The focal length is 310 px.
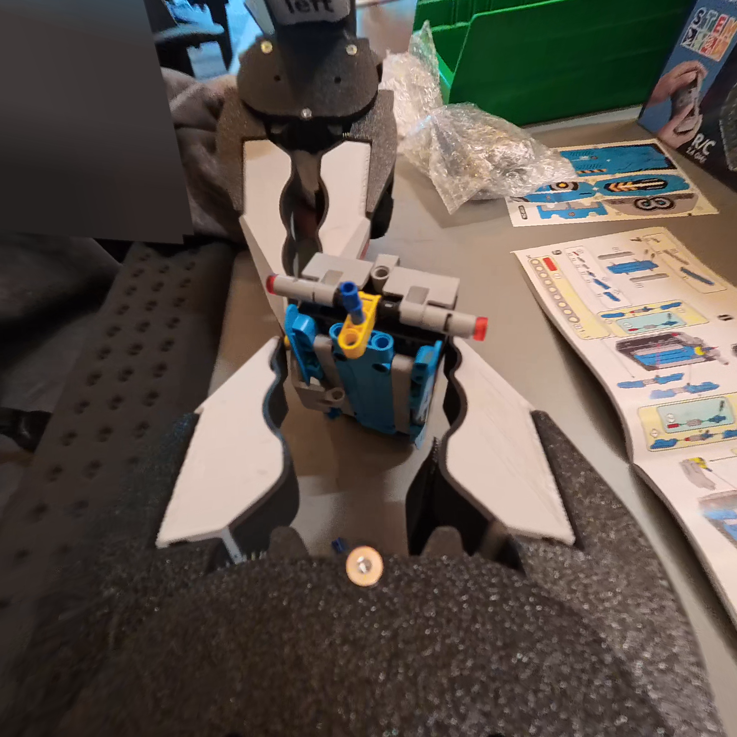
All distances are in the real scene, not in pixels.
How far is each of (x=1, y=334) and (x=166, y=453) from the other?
0.296 meters

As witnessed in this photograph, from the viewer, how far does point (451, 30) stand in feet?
1.387

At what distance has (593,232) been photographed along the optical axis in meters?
0.270

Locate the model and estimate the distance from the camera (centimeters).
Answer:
[371,379], 12.3 centimeters

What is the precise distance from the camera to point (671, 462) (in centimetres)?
16.8

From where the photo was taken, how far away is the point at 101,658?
1.76 inches

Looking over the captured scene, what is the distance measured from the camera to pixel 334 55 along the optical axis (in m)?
0.159

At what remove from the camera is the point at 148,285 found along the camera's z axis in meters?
0.261

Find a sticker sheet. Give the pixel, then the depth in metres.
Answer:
[610, 183], 0.302 metres

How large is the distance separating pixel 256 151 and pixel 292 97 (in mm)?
32

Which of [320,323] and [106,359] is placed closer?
[320,323]

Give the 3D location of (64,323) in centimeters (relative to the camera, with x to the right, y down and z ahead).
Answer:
(-27.7, -4.2, 28.2)

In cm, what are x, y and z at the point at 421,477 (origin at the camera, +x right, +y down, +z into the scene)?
(3.1, 6.4, 18.1)

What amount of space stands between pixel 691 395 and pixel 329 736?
9.19 inches

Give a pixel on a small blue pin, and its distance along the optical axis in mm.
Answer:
[338,544], 163 mm

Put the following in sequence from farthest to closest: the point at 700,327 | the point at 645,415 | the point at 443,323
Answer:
the point at 700,327
the point at 645,415
the point at 443,323

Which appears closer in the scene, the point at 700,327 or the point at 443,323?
the point at 443,323

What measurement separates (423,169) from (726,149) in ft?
0.873

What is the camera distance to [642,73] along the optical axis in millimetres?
341

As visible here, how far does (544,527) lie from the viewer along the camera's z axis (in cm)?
6.1
